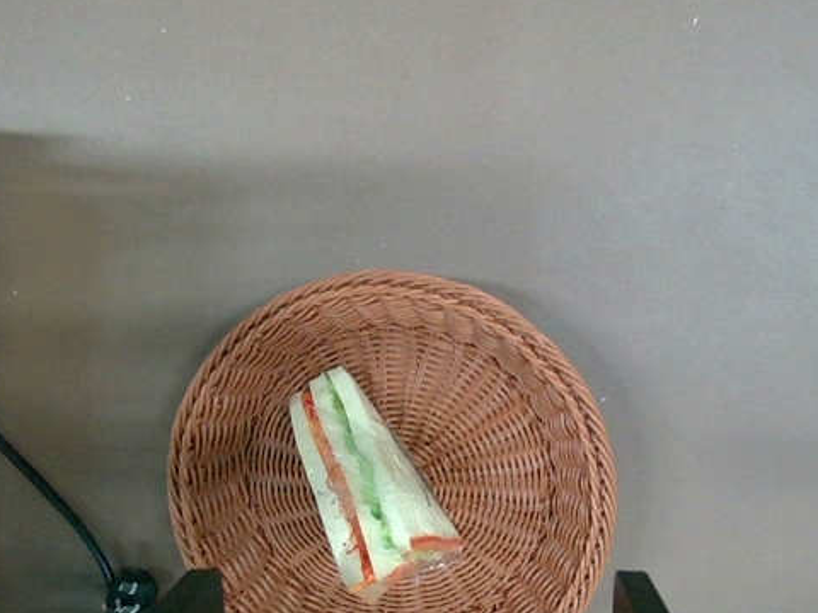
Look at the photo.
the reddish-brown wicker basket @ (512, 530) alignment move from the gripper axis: Right 41mm; down 110mm
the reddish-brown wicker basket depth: 464mm
